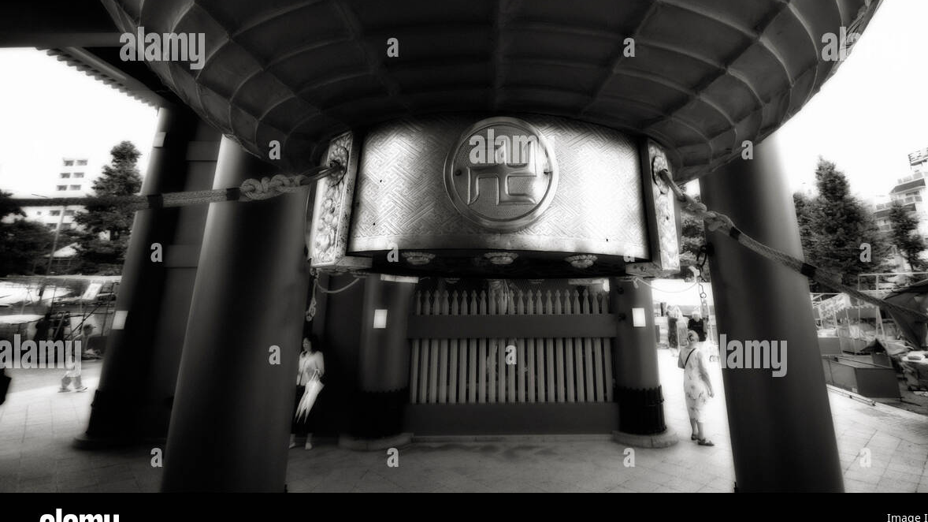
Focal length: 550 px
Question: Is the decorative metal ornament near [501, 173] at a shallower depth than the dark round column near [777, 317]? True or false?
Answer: true

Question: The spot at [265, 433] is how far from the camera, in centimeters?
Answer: 398.1 cm.

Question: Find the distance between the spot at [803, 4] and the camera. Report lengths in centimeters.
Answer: That's 211.4 cm.

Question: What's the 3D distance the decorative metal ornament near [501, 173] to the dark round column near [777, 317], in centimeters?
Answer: I get 302.6 cm.

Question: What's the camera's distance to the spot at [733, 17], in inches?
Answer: Roughly 83.5 in from the viewpoint.

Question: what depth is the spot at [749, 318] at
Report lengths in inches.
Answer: The camera is 169.5 in from the spot at [749, 318].

